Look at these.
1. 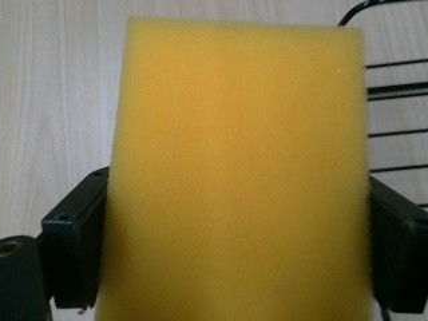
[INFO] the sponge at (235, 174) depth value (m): 0.066
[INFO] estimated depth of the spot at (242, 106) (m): 0.068
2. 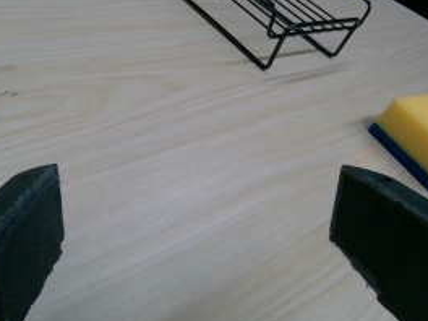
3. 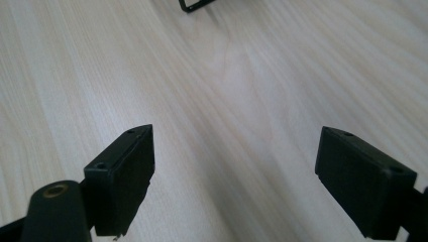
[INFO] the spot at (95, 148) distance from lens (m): 0.152
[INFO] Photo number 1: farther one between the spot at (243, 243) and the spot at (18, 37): spot at (18, 37)
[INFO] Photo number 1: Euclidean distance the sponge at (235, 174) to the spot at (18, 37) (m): 0.208
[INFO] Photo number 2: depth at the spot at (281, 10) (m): 0.427
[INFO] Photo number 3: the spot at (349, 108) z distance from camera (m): 0.143
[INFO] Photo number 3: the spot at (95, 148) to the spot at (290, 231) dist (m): 0.137
